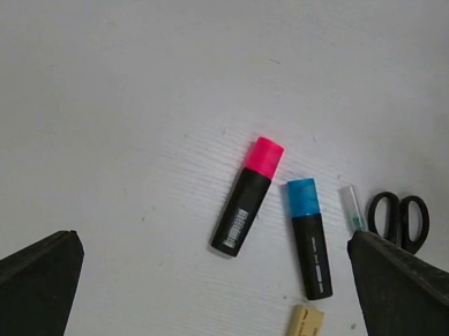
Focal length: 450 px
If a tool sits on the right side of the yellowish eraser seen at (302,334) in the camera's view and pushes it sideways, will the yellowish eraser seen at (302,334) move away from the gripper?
no

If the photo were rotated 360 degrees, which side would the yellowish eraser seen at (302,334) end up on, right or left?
right

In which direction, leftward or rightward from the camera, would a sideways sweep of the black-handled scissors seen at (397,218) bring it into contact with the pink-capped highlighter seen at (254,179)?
leftward

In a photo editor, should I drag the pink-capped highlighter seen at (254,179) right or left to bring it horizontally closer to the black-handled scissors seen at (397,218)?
right

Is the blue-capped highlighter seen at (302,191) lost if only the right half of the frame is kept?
no

